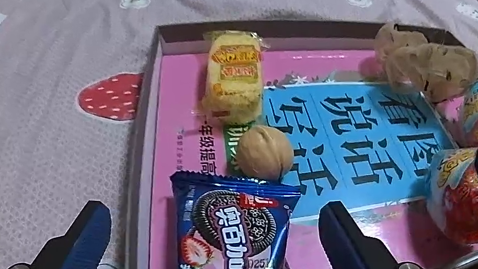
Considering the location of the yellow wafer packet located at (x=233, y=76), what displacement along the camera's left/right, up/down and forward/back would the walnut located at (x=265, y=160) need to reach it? Left: 1.5 cm / up: 5.2 cm / forward: 4.8 cm.
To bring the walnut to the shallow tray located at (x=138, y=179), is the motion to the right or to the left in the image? Left.
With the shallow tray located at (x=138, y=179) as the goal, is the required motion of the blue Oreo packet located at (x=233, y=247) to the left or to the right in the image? Left.
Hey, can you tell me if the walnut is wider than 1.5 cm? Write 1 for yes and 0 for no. 1
